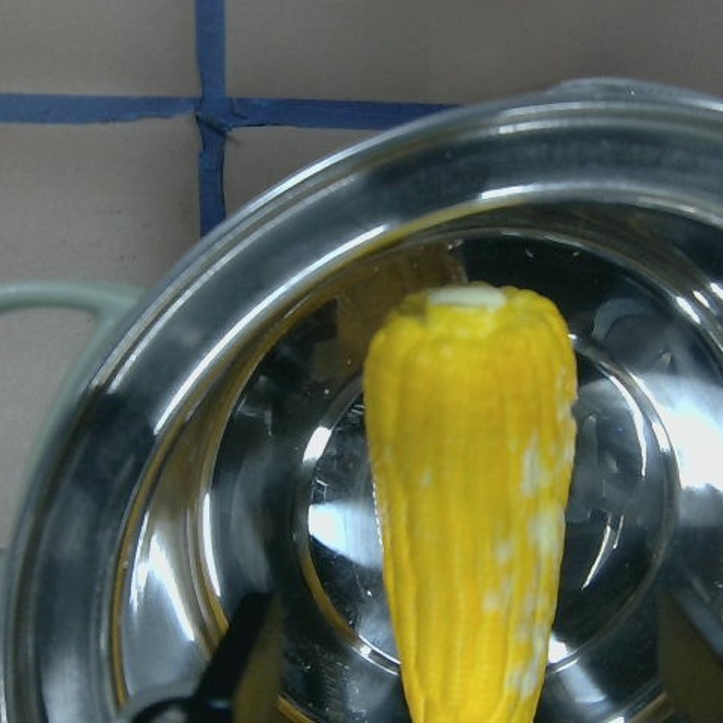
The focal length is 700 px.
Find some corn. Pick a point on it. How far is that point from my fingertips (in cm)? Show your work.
Where the fingertips would meet: at (465, 614), depth ~ 16.0 cm
Corn: at (472, 368), depth ~ 17.4 cm
Ahead = object depth - fingertip depth = 17.4 - 16.0 = 1.4 cm
Right of the fingertips ~ 0.3 cm
Down from the fingertips ~ -5.6 cm
Straight-line distance = sqrt(ahead**2 + right**2 + down**2) = sqrt(1.4**2 + 0.3**2 + (-5.6)**2) = 5.8 cm
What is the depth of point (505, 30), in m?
0.255
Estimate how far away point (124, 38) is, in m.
0.241
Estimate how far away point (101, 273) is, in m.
0.253
